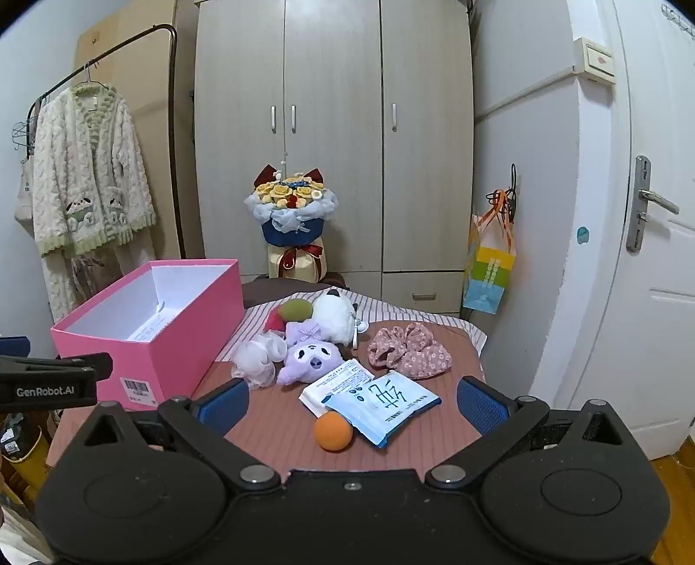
Prompt: If I drew a straight line from the spot at pixel (372, 153) to the spot at pixel (351, 341), how long would it be?
a) 82.8 centimetres
b) 131.4 centimetres
c) 208.5 centimetres
Response: a

Prompt: Under 300 centimetres from the camera, the spot at pixel (186, 154)?
a) Yes
b) No
Response: a

Prompt: Which is farther from the spot the photo was taken from, the spot at pixel (356, 234) or the spot at pixel (351, 341)?
a) the spot at pixel (356, 234)
b) the spot at pixel (351, 341)
Response: a

Prompt: What's the range from the camera to the spot at pixel (377, 284)?
a) 203.1 centimetres
b) 128.6 centimetres
Response: b

Prompt: In this image, is the spot at pixel (372, 153) over 200 centimetres away from the camera?
a) No
b) Yes
Response: a

Prompt: Need depth of the spot at pixel (460, 191) from the camera.
a) 1092.3 centimetres
b) 241.1 centimetres
c) 113.3 centimetres
d) 513.2 centimetres
Response: c

Prompt: How far apart, point to point, are the spot at pixel (377, 284) and the spot at pixel (460, 191)?
a) 49.3 centimetres
b) 10.5 centimetres
c) 106.9 centimetres
d) 22.7 centimetres
Response: a

